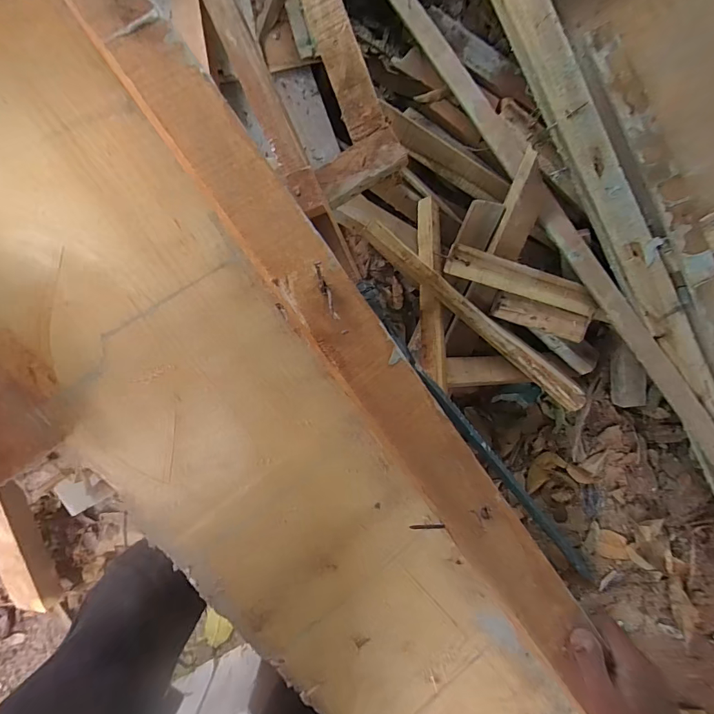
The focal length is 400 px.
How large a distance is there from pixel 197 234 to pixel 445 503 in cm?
34.6

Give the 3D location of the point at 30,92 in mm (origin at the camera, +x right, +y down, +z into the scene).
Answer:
(-284, -229, 350)

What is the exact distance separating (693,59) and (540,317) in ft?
1.652

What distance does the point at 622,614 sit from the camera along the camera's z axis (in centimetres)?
85.8

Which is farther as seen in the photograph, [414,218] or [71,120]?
[414,218]

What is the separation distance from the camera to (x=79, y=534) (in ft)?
3.073

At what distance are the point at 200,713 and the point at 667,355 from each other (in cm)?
109.1

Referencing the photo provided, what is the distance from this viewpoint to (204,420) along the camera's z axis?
415 millimetres

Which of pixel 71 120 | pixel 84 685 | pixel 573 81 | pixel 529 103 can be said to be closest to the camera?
pixel 71 120

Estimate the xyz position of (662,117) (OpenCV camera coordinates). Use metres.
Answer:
(0.558, -0.439, 0.738)

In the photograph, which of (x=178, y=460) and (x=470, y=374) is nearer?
(x=178, y=460)

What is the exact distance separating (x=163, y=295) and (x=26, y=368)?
0.436 feet

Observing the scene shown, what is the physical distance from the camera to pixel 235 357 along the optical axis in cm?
41.8

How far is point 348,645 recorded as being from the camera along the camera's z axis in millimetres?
494

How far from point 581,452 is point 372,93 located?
0.791 metres

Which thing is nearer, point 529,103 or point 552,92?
point 552,92

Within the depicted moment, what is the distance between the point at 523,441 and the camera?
88.4 cm

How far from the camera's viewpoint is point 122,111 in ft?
1.215

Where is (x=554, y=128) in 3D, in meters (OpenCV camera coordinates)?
(0.334, -0.386, 0.683)

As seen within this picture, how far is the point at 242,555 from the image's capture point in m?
0.448

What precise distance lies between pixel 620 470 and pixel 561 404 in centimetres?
19.5

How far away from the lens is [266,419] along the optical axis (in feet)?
1.426

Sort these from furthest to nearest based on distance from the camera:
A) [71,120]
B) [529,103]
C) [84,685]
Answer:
[529,103] → [84,685] → [71,120]
